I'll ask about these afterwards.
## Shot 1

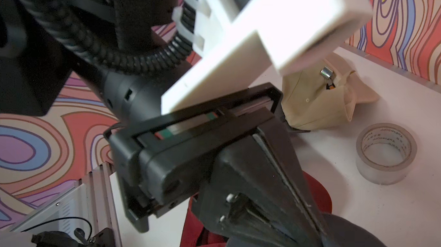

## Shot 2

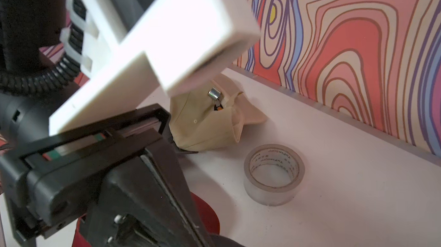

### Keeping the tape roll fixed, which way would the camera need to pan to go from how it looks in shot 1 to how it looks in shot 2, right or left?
right

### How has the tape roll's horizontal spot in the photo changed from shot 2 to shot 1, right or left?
right

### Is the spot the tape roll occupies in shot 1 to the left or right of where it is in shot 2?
right

